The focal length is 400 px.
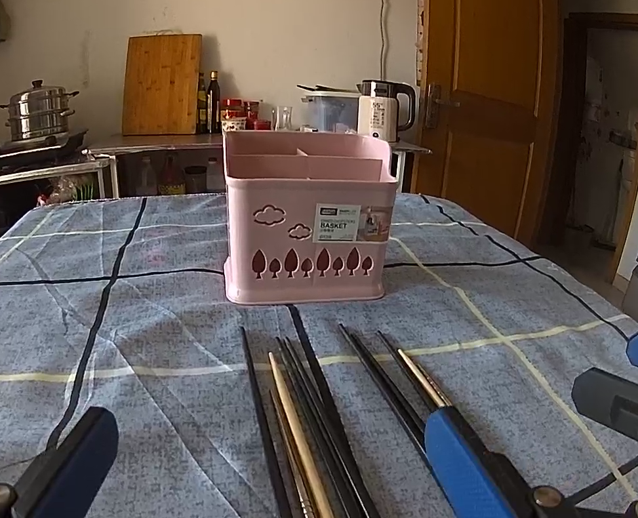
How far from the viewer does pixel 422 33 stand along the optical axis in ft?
4.642

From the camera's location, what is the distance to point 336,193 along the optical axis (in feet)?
1.081

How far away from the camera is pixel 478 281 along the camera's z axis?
42.9 centimetres

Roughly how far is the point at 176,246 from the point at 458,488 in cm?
41.1

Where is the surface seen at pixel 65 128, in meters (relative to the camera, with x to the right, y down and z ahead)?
(-0.903, -0.507, 1.216)

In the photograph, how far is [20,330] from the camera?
0.863 ft

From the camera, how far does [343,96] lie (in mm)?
1491

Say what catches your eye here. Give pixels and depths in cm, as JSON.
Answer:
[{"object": "steamer pot", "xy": [39, 109], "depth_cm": 109.6}, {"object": "pink divided basket", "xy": [308, 221], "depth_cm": 33.5}, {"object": "table", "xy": [13, 372], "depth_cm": 21.9}]

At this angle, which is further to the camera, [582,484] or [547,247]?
[547,247]

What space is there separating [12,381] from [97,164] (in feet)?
3.559

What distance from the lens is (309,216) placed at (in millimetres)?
333

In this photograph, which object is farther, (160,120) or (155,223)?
(160,120)

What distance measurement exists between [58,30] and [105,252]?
1541mm

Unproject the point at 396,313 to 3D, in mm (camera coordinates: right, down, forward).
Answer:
(68, 46, 349)

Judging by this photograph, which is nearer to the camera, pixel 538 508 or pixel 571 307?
pixel 538 508

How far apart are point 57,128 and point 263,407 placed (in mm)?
1411

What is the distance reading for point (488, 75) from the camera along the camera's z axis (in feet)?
4.956

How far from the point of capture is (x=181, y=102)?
148.7cm
